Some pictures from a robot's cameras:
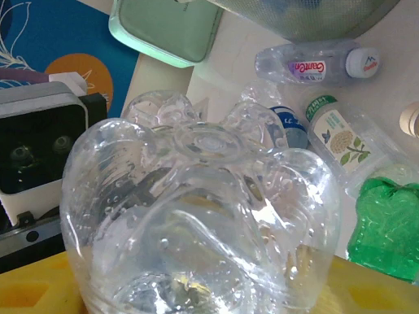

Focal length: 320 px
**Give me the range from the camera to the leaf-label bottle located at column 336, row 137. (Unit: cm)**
~31.8 cm.

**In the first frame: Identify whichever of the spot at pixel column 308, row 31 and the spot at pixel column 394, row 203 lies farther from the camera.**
The spot at pixel column 308, row 31.

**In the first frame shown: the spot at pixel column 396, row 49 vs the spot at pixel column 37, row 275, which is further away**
The spot at pixel column 396, row 49.

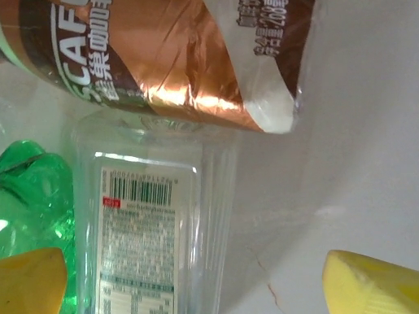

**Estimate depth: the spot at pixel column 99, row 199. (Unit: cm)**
~10.1 cm.

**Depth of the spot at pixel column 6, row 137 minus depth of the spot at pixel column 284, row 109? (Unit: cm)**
~7.6 cm.

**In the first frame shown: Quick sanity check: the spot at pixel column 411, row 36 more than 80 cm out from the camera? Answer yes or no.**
No.

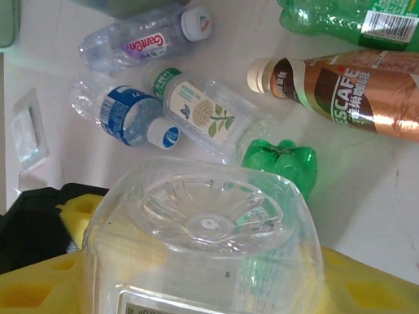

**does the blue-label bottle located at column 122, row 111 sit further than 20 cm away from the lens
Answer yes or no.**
Yes.

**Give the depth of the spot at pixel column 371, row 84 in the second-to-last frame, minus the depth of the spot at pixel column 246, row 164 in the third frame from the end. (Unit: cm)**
4.7 cm.

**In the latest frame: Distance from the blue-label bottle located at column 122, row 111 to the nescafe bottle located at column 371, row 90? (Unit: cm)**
~23.8 cm.

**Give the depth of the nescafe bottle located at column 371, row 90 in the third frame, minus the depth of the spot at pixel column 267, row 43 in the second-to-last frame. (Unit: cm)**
14.0 cm.

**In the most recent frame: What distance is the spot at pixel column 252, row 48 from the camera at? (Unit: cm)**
~32.8 cm.

